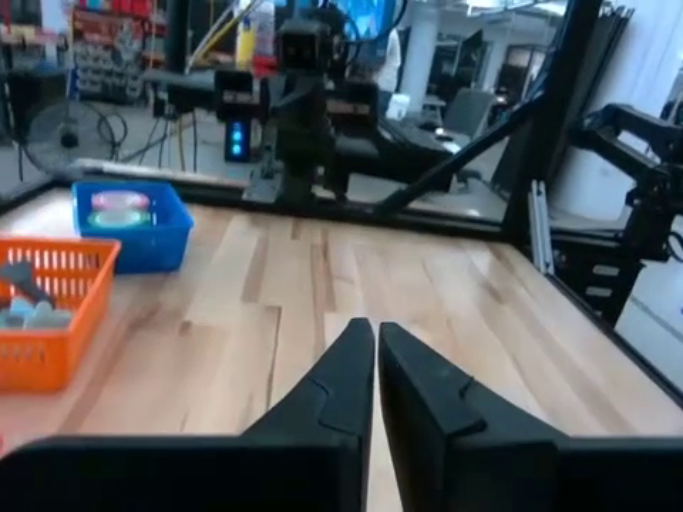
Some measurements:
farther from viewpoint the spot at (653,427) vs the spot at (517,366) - The spot at (517,366).
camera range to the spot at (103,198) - 58.5cm.
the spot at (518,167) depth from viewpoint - 76.9cm.
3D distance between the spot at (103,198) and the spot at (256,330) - 28.7cm.
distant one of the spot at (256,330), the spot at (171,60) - The spot at (171,60).
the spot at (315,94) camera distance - 54.9cm.
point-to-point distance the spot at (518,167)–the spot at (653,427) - 46.4cm.
